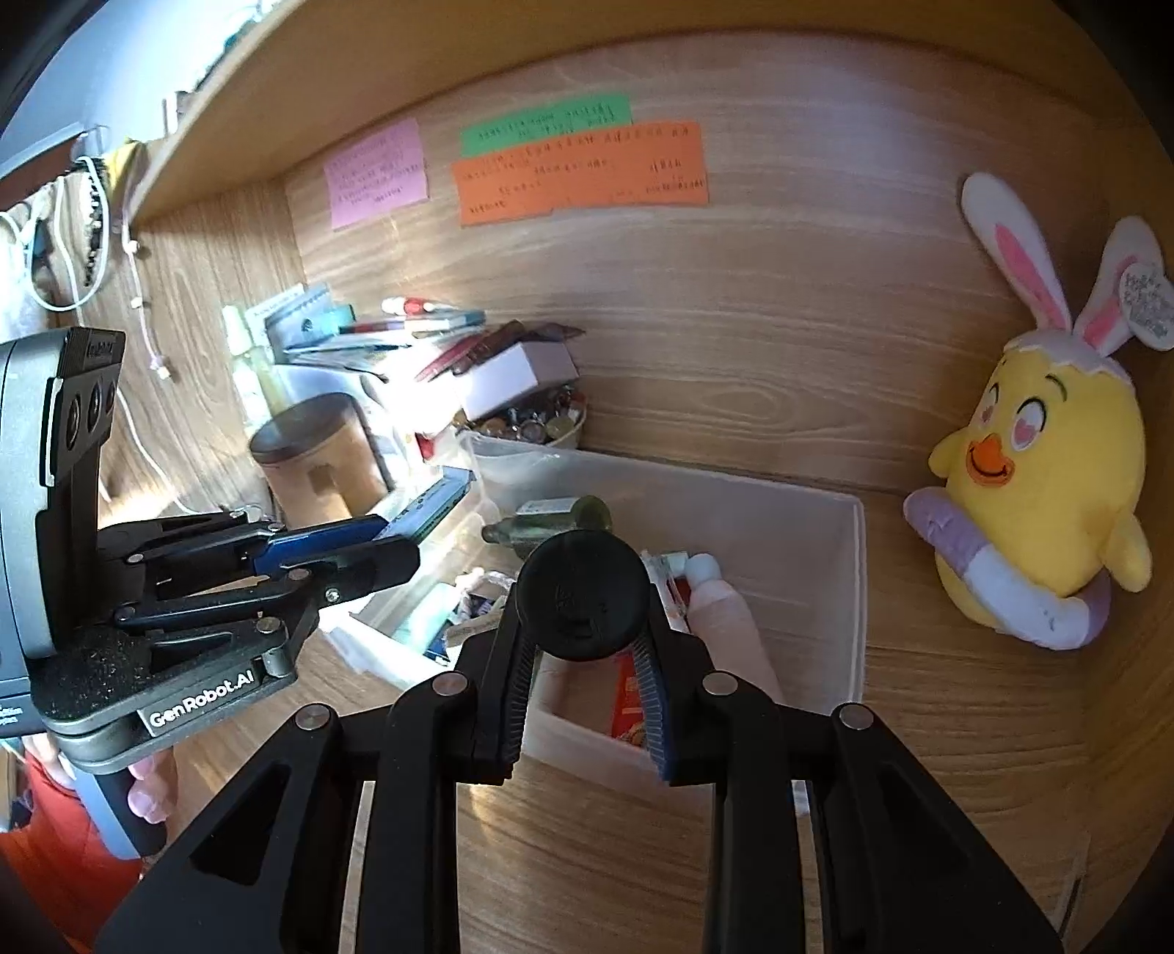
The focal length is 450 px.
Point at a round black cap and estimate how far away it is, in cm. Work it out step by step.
Location: (585, 584)
Edge pixels: (517, 595), (649, 595)
Span in pixels = 649 - 517 = 132 px
Real span ≈ 2.8 cm
Depth = focal length × real span / span in pixels = 450 × 2.8 / 132 = 9.5 cm
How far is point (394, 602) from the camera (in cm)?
26.3
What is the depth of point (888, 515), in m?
0.290
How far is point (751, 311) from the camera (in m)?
0.289
